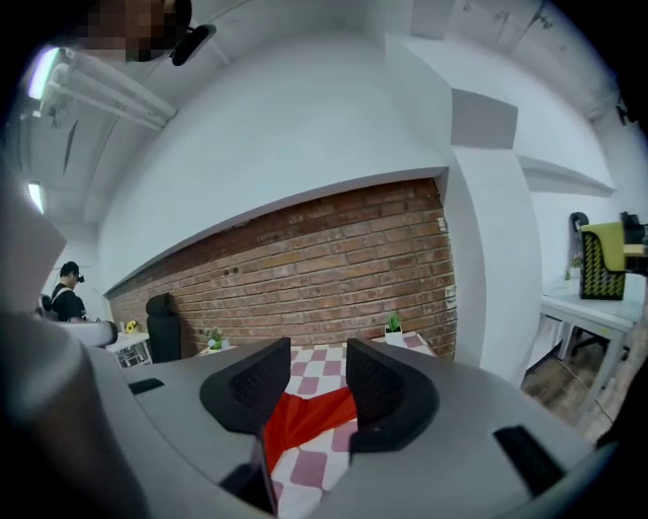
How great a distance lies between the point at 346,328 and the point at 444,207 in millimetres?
710

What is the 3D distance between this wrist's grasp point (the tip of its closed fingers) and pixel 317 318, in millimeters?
621

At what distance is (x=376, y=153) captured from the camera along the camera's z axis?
485mm

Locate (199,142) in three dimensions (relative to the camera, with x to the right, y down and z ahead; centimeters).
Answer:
(-74.5, -76.7, 65.7)

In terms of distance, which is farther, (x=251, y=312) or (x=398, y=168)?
(x=251, y=312)

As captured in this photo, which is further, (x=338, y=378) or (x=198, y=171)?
(x=198, y=171)

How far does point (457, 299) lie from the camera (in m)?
0.555

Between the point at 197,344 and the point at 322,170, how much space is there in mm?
1355

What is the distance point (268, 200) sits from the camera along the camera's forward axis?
0.571m

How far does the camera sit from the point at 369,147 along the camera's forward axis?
489mm

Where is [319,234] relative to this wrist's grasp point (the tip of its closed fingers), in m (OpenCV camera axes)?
(0.009, -0.187, 0.571)

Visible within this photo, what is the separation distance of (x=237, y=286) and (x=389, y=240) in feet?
2.607

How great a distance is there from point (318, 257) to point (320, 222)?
16.0 cm

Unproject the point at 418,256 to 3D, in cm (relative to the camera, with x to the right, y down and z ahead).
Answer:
(43.4, -3.3, 59.6)

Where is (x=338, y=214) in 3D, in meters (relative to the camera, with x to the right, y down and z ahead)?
(0.088, -0.223, 0.656)

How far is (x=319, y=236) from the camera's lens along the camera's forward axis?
67.8cm

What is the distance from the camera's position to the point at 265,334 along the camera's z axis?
75.3 centimetres

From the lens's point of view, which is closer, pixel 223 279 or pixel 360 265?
pixel 360 265

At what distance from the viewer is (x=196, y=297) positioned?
0.851 meters

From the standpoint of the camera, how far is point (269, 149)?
0.565m

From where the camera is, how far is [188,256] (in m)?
0.851

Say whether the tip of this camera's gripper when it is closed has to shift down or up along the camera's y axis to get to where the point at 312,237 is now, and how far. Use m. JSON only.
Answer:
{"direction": "up", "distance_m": 0.175}

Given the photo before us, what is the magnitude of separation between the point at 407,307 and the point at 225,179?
1.035 m

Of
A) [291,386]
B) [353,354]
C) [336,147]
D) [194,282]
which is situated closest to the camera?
[353,354]

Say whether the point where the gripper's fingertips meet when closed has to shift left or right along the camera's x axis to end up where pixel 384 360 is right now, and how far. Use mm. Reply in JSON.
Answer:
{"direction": "right", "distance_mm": 38}

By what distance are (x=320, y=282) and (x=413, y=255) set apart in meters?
0.429

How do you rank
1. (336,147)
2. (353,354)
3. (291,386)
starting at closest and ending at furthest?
(353,354), (291,386), (336,147)
